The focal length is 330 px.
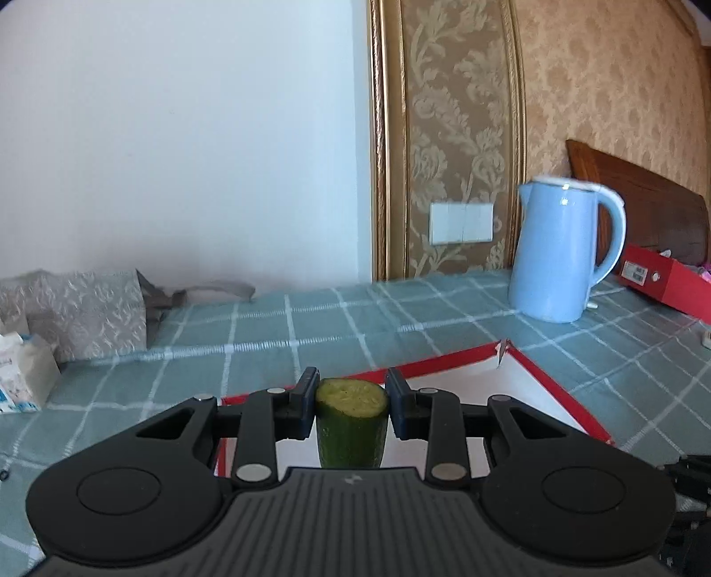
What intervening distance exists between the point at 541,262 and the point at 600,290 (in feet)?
0.874

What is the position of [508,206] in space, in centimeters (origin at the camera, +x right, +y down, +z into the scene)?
(38.7, -22.0, 73.9)

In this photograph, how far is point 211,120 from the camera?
1.922 feet

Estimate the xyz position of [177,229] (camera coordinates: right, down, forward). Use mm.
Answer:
(-381, -144, 648)

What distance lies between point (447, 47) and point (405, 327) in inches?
24.29

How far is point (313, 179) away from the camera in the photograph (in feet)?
2.265

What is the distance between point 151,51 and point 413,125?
61.1cm

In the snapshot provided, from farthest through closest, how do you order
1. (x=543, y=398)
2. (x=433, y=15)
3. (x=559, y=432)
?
(x=433, y=15) > (x=543, y=398) > (x=559, y=432)

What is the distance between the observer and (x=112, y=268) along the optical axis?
628 millimetres

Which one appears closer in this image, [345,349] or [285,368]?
[285,368]

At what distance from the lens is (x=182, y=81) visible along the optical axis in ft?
1.750

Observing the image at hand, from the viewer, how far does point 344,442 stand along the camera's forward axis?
12.1 cm

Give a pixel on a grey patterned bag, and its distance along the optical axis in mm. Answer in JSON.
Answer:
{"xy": [84, 310], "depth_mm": 365}

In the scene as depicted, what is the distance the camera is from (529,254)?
19.41 inches

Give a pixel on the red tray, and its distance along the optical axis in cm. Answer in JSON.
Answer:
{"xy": [573, 405], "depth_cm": 25.5}

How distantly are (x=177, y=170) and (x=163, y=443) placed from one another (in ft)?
2.298

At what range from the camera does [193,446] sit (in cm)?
6.6

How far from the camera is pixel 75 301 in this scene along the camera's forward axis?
0.357 meters

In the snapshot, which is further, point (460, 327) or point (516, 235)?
point (516, 235)
